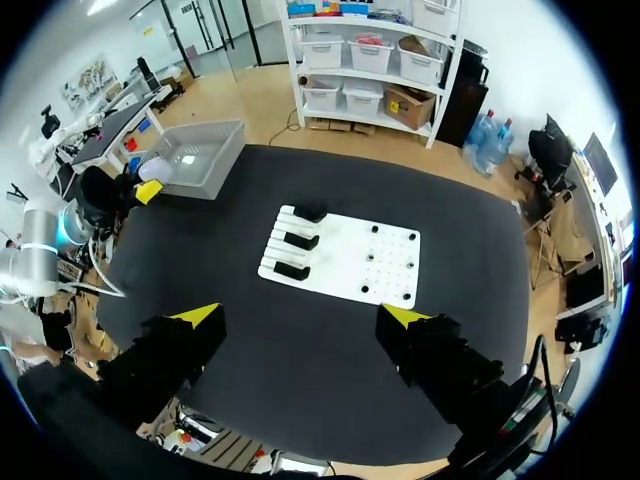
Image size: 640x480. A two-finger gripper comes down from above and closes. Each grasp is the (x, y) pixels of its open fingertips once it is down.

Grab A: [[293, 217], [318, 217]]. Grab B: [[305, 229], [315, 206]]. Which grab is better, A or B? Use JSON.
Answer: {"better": "B", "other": "finger_hits_object"}

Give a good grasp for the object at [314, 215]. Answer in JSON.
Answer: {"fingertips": [[309, 204], [316, 232]]}

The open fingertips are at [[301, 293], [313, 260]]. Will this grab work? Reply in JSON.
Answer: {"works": true}

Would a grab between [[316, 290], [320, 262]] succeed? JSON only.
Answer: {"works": false, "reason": "slips"}

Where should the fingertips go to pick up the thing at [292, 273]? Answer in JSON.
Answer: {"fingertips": [[289, 284], [296, 262]]}

